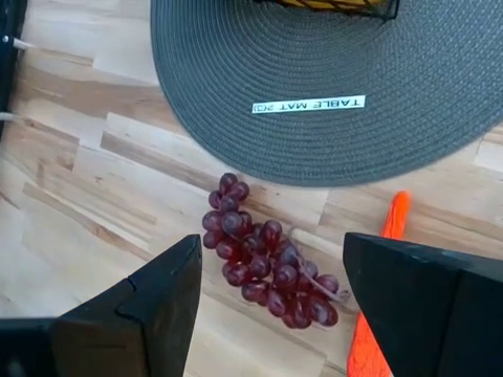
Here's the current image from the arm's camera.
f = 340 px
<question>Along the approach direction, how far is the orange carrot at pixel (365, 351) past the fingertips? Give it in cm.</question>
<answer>Around 9.9 cm to go.</answer>
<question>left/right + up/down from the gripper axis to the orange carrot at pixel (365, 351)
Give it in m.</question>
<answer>Shift 0.080 m right and 0.147 m down.</answer>
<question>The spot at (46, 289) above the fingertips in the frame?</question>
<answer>No.</answer>
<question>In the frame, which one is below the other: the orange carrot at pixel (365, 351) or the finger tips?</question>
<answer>In the frame, the orange carrot at pixel (365, 351) is below the finger tips.</answer>
